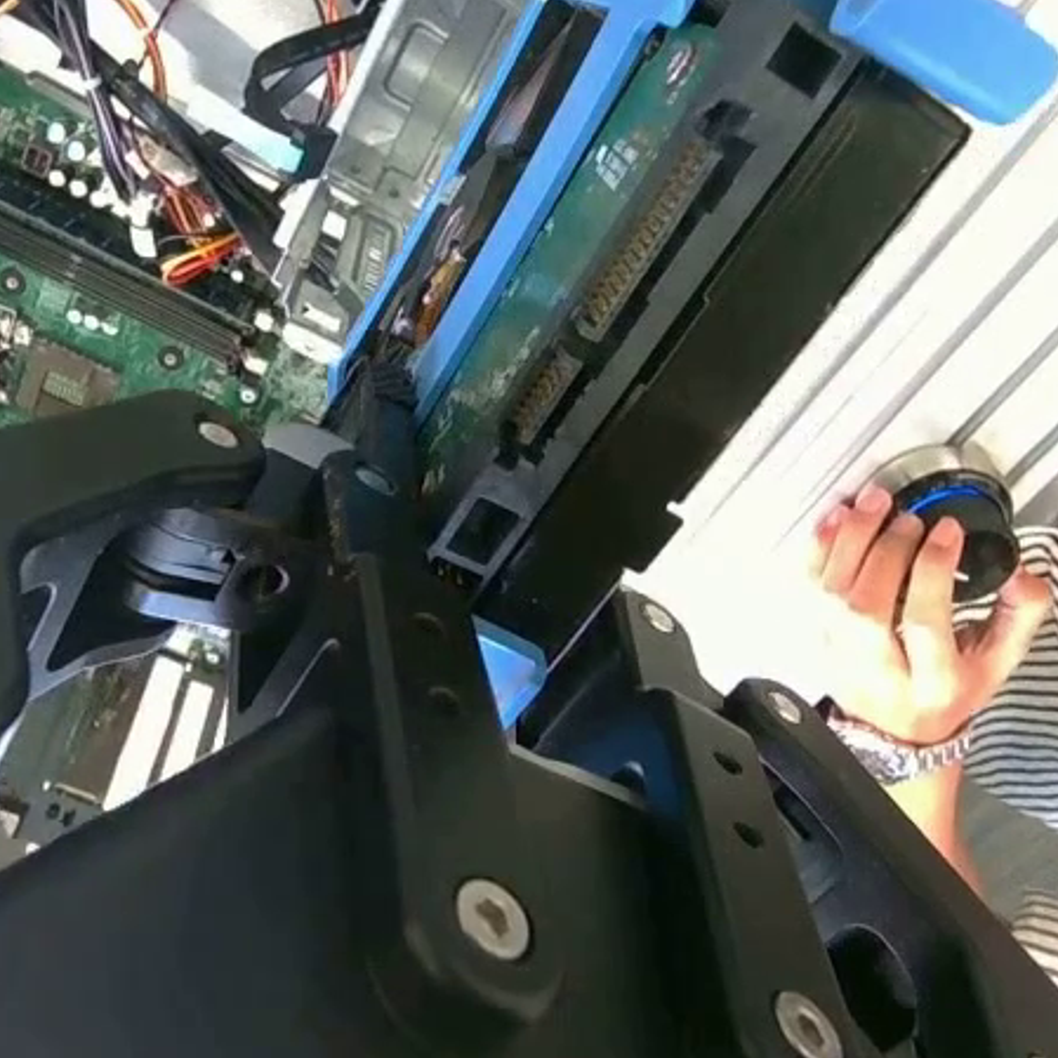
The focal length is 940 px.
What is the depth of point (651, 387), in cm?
11.0
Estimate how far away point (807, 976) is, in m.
0.070
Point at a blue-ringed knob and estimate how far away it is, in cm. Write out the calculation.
Location: (955, 519)
Edge pixels: (917, 450), (1006, 577)
Size in the image = sqrt((1006 - 917)**2 + (577 - 450)**2) = 155 px
Physical size ~ 7.1 cm
Distance = focal length * physical size / size in the image = 940 * 7.1 / 155 = 43.1 cm
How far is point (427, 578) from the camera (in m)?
0.097
